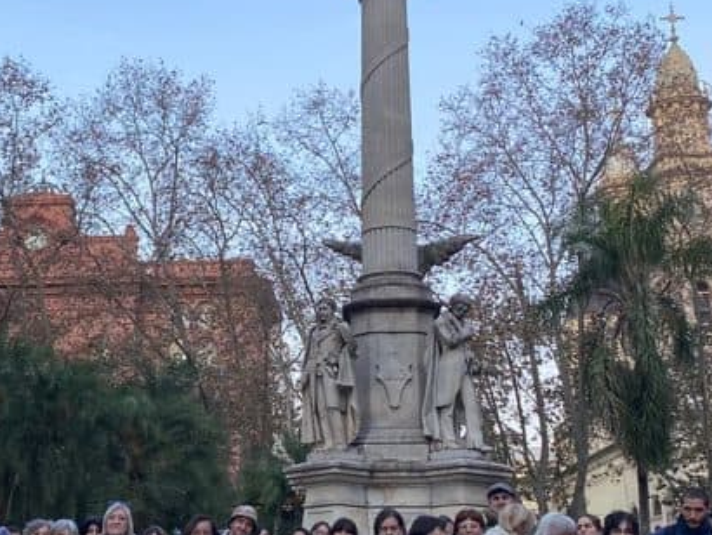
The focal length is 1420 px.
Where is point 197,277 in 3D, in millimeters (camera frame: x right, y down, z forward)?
(-4244, 258, 37768)

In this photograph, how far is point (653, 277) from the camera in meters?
22.8

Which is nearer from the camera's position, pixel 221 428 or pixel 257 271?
pixel 221 428

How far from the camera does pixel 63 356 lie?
27204 mm

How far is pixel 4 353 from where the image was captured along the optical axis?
80.6 feet

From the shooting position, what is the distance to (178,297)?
3796 cm

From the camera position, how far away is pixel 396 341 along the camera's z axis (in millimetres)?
17759

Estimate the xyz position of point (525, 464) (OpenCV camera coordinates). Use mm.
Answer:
(4226, 4960, 36034)

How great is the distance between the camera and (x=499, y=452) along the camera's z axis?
32.7 metres

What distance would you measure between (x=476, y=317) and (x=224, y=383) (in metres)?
7.24

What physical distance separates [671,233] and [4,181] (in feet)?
63.4

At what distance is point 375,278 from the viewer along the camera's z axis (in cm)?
1841

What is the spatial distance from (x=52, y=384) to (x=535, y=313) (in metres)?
8.72

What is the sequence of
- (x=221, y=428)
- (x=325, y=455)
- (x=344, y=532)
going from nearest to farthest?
(x=344, y=532)
(x=325, y=455)
(x=221, y=428)

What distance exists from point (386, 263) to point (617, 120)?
50.2 ft

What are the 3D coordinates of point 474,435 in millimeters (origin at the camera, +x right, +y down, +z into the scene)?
(1433, 2039, 17384)

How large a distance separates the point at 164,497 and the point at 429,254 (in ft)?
27.1

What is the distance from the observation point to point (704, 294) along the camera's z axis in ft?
87.7

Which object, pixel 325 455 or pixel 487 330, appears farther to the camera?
pixel 487 330

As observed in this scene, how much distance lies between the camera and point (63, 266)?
122 feet

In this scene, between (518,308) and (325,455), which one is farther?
(518,308)

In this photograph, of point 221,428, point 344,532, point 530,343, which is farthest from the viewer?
point 530,343

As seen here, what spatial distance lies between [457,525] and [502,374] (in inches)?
893
